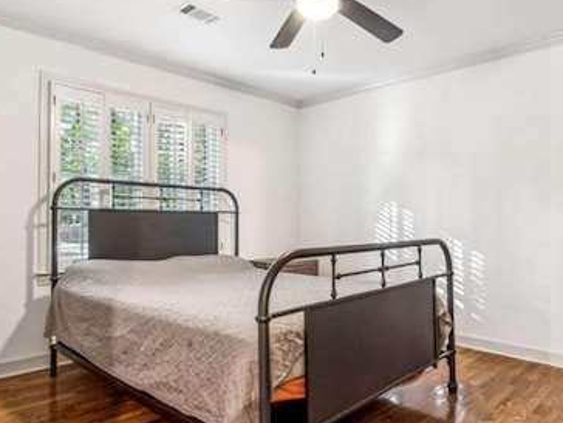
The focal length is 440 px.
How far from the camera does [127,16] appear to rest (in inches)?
130

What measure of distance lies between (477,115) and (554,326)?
190cm

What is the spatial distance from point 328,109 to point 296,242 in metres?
1.66

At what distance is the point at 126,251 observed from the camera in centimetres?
375

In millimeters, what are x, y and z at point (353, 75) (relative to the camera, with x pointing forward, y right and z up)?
(4494, 741, 1383)

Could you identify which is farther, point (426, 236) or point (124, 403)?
point (426, 236)

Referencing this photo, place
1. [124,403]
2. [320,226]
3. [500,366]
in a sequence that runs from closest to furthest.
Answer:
[124,403] → [500,366] → [320,226]

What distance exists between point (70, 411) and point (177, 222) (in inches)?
69.8

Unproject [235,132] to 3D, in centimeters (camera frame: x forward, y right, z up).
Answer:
(487, -49, 86)

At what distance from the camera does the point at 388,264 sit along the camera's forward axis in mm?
4427

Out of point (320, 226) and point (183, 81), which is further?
point (320, 226)

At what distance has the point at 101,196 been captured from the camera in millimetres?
3799

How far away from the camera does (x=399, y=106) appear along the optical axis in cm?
452

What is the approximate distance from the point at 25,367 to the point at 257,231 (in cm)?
250

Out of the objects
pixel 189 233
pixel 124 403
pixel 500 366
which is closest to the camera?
pixel 124 403

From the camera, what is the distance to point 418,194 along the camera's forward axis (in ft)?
14.2

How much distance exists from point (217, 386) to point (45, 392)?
1.86m

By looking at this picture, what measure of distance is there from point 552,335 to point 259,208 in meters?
3.10

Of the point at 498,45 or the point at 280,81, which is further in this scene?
the point at 280,81

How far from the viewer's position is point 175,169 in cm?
432

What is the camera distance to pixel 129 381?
92.9 inches

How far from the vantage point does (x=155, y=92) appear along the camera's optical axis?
13.8ft

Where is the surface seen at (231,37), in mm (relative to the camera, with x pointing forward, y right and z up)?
(3619, -397, 1395)
